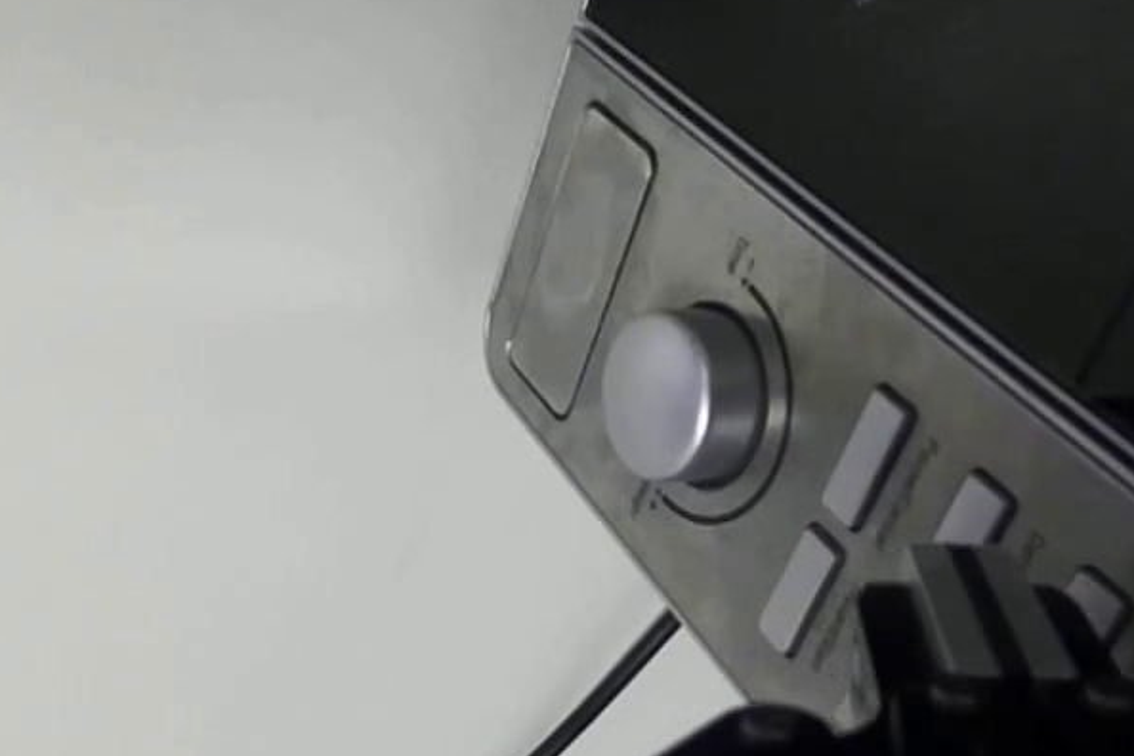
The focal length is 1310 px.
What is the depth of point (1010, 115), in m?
0.181
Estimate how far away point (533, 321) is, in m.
0.273
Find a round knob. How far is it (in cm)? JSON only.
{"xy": [686, 377], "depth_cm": 21.9}
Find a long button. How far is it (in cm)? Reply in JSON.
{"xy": [982, 506], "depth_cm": 18.8}
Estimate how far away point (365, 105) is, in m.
0.259
